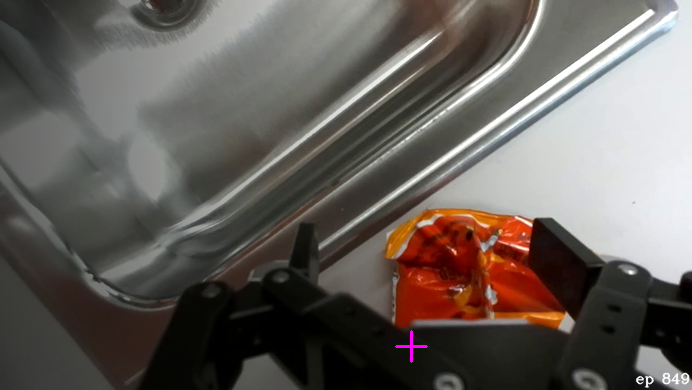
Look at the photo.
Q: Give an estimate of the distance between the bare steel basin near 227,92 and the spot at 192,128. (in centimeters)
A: Close to 4.2 centimetres.
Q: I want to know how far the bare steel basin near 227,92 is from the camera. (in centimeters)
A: The camera is 31.6 centimetres from the bare steel basin near 227,92.
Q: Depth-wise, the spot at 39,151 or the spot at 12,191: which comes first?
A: Pretty sure it's the spot at 12,191.
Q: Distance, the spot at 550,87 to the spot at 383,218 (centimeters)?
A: I get 10.7 centimetres.
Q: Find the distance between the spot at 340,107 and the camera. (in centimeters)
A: 30.3 centimetres from the camera.
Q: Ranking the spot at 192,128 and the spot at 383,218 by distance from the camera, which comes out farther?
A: The spot at 192,128 is the farther one.
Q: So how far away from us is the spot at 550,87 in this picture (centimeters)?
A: Around 19.8 centimetres.
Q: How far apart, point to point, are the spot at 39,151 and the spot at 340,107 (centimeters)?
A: About 22.1 centimetres, straight-line.
